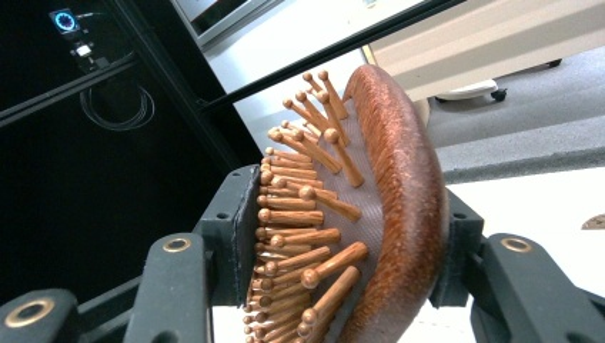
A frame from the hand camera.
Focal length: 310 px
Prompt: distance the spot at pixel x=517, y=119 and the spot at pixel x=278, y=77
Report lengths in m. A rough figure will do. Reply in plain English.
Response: Measured point to point, the spot at pixel x=517, y=119 and the spot at pixel x=278, y=77 are 1.1 meters apart.

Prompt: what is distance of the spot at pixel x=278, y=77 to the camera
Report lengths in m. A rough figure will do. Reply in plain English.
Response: Along the camera's viewing axis, the spot at pixel x=278, y=77 is 1.1 meters out.

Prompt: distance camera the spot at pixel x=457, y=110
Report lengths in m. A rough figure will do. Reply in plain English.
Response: The camera's distance to the spot at pixel x=457, y=110 comes out to 1.7 meters.

